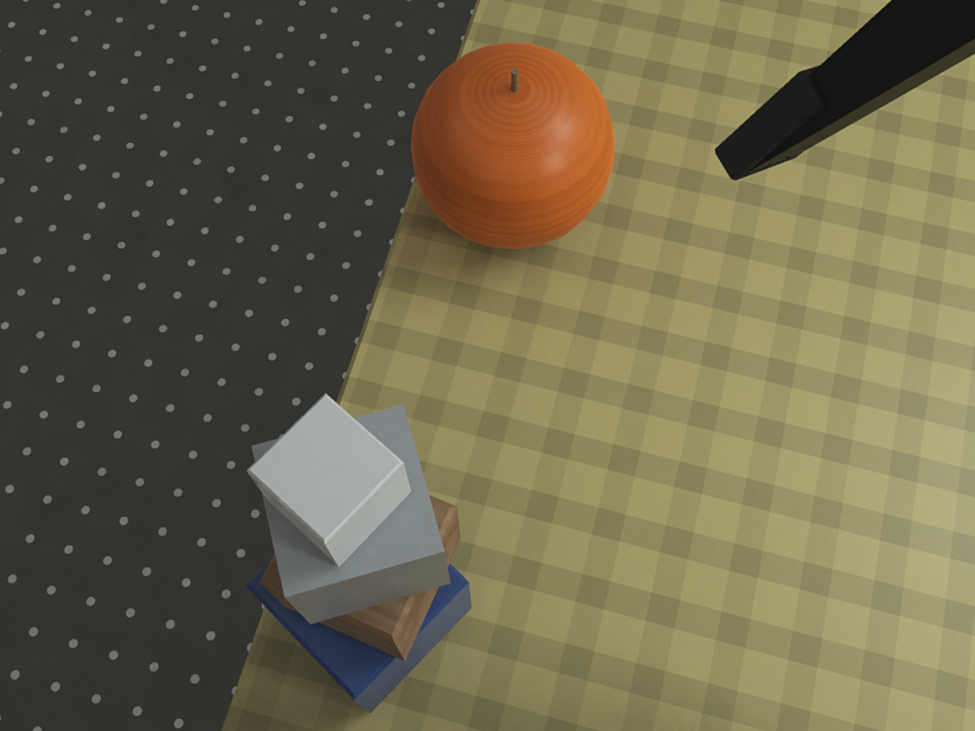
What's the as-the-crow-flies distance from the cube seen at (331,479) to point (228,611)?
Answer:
100.6 centimeters
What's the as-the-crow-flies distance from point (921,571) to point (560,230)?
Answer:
17.6 centimeters
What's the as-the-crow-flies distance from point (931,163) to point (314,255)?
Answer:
98.9 centimeters
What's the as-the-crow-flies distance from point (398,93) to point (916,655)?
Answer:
119.6 centimeters
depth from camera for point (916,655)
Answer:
36.8 centimeters
